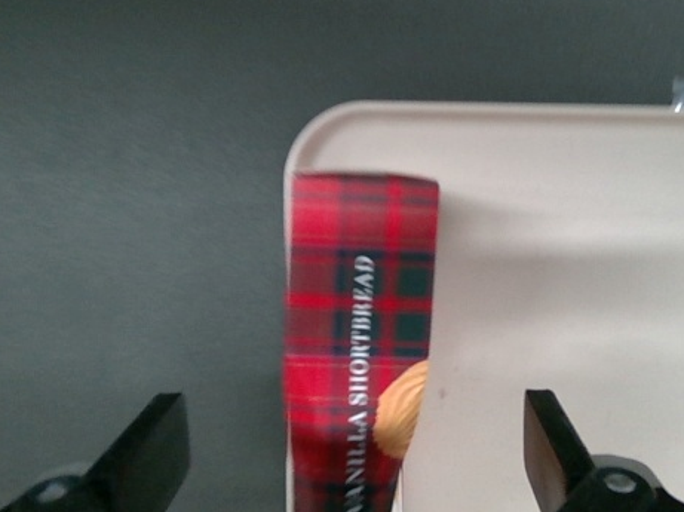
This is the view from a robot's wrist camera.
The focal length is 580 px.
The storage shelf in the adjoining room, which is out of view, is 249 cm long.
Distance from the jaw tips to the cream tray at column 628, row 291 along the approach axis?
The cream tray at column 628, row 291: 10.7cm.
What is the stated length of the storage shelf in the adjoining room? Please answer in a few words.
249 cm
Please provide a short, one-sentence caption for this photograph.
A red tartan package of vanilla shortbread rests along the left edge of a cream tray on a dark grey surface.
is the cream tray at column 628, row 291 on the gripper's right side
yes
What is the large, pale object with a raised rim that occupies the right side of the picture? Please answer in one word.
Tray
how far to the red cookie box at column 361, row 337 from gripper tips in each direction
Shift 0.3cm to the right, 2.0cm up and 0.7cm back.
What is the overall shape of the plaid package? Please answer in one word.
Rectangular
